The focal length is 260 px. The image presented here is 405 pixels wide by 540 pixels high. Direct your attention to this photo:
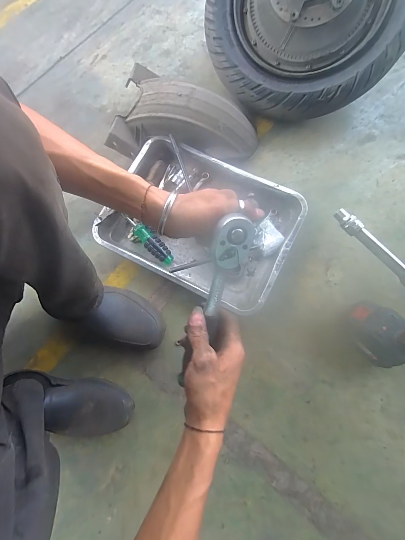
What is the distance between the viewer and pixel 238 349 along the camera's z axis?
0.297 metres

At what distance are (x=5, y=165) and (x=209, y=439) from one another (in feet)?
0.930

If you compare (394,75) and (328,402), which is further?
(394,75)

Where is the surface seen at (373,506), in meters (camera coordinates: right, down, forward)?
(0.305, 0.424, 0.465)

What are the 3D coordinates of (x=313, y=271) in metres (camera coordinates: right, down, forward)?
(0.243, 0.003, 0.566)

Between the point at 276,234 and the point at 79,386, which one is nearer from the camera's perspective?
the point at 79,386

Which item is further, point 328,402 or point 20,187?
point 328,402

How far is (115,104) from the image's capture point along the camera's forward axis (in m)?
0.685

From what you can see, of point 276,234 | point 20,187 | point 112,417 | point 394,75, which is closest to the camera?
point 20,187

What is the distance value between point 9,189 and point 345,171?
67.2 cm

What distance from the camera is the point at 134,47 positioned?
2.407ft

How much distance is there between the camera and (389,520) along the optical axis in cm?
45.9

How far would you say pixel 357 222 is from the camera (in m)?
0.345

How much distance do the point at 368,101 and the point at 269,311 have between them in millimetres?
601

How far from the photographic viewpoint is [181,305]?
554mm

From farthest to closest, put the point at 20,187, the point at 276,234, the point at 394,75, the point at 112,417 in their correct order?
1. the point at 394,75
2. the point at 276,234
3. the point at 112,417
4. the point at 20,187

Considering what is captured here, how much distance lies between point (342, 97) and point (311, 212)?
0.841 feet

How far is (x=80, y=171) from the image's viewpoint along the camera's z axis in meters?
0.295

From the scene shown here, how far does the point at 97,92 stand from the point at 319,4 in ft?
1.795

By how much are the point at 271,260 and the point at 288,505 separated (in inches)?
17.91

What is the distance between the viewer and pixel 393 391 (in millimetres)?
510

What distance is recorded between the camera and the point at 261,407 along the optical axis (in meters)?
0.507

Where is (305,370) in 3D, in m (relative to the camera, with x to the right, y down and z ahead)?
(0.205, 0.200, 0.515)
